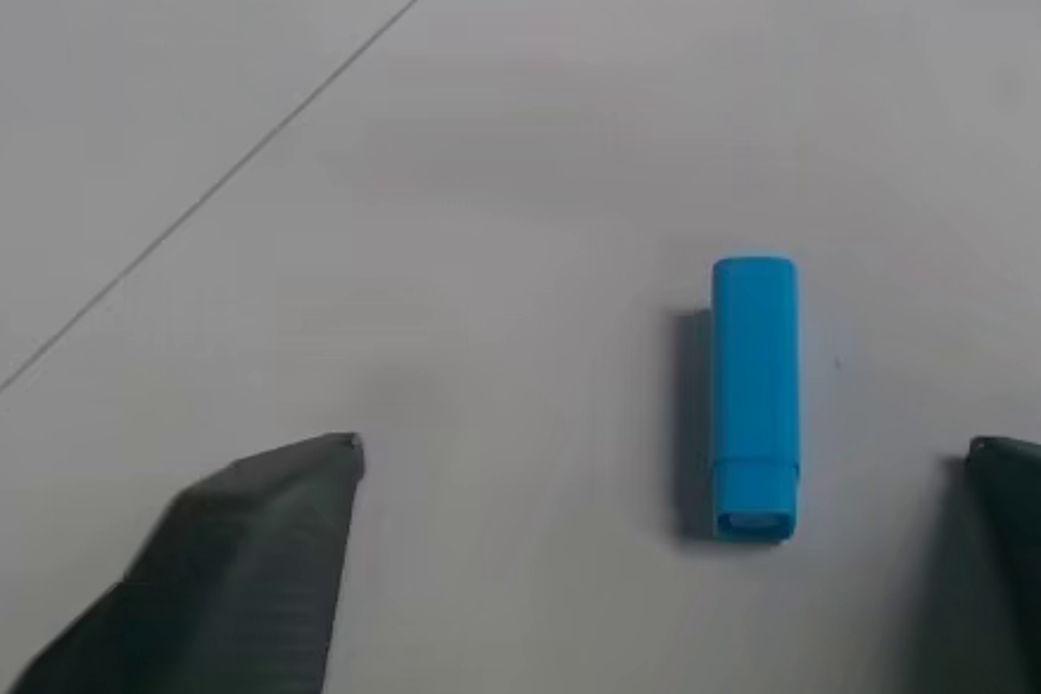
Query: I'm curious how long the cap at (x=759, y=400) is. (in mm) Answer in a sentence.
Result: The longest side of the cap at (x=759, y=400) is approximately 33 millimetres.
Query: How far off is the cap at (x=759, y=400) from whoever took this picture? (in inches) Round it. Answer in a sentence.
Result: In this image, the depth of the cap at (x=759, y=400) is roughly 4 inches.
